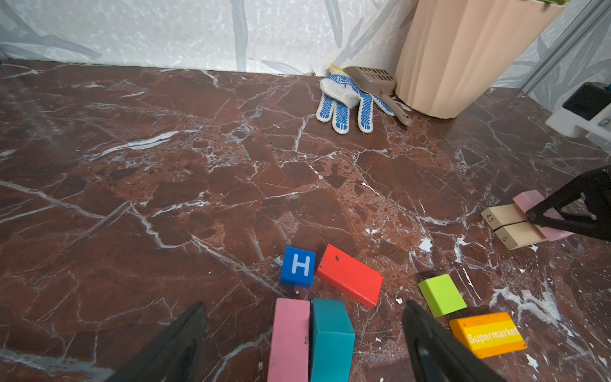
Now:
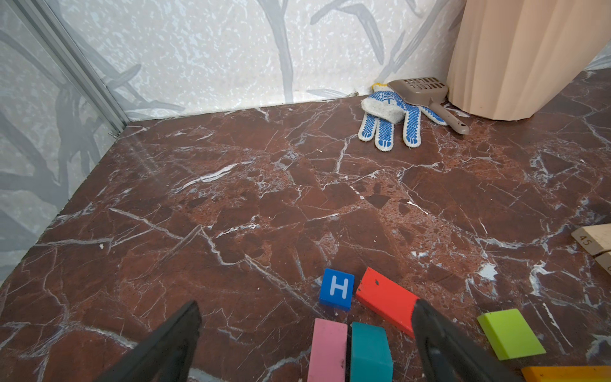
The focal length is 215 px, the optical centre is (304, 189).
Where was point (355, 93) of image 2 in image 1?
[312, 72]
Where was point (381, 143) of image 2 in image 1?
[338, 126]
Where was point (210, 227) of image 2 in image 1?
[144, 204]
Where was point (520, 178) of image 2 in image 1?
[448, 167]
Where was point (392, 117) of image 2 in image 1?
[348, 101]
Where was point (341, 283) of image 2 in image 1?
[303, 260]
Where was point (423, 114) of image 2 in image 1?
[374, 103]
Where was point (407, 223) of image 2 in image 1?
[361, 203]
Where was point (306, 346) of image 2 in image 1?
[266, 328]
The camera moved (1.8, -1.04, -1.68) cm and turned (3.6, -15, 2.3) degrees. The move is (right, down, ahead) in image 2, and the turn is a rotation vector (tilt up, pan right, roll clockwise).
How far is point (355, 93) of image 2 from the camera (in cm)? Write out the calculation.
Match in image 1: (312, 72)
Lens distortion: small, but non-square pixels can throw off triangulation
Depth ≈ 50.4 cm
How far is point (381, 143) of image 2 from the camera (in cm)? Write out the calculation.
Match in image 1: (338, 126)
Lens distortion: small
Without the rotation = (338, 126) rotated by (-3.6, 15, -2.3) degrees = (396, 134)
Shift in x = 396 - 381 = 15 px
Pixels from centre = 396 - 304 = 92 px
Depth = (focal length × move right - pixels from centre × move ahead) / shift = (215 × 1.8 - 92 × (-1.68)) / 15 = (387 - (-154.56)) / 15 = 541.56 / 15 = 36.1 cm
